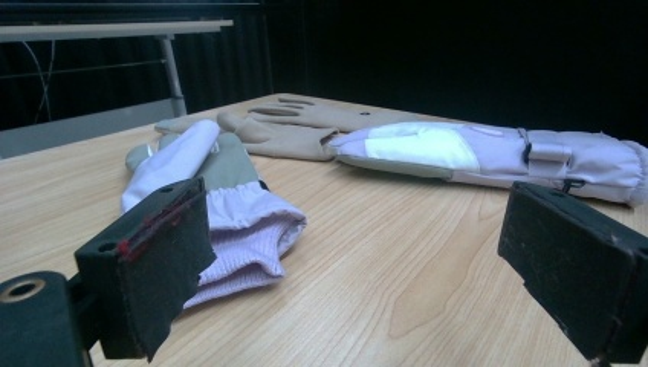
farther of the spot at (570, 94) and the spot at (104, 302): The spot at (570, 94).
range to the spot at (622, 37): 0.42 metres.
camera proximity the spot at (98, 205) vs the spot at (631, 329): The spot at (631, 329).
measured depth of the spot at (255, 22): 1.44 metres.
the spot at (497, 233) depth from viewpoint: 0.23 metres.
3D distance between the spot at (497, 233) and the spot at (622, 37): 0.40 metres.
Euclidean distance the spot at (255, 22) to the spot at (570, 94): 1.29 metres.
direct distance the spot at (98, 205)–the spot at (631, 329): 0.33 metres.
